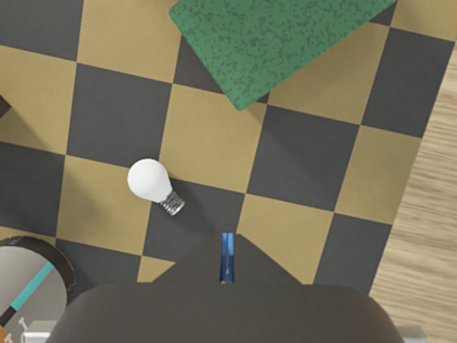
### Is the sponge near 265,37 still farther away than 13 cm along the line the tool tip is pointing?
No.

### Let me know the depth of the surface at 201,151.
28.9 cm.

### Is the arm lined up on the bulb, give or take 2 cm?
No.

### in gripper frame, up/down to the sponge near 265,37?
Up by 7.4 cm.

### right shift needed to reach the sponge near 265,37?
Yes.

